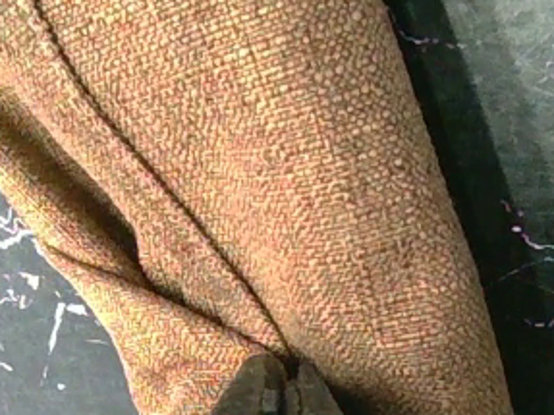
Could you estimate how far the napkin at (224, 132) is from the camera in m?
Roughly 0.120 m from the viewpoint.

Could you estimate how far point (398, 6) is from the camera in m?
Roughly 0.122 m from the viewpoint.

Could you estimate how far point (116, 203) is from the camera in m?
Roughly 0.139 m from the viewpoint.

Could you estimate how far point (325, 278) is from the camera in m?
Roughly 0.119 m from the viewpoint.

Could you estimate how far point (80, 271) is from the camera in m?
Roughly 0.151 m from the viewpoint.

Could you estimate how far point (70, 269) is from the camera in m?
Roughly 0.152 m from the viewpoint.

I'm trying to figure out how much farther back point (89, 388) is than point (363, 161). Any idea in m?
Close to 0.090 m.

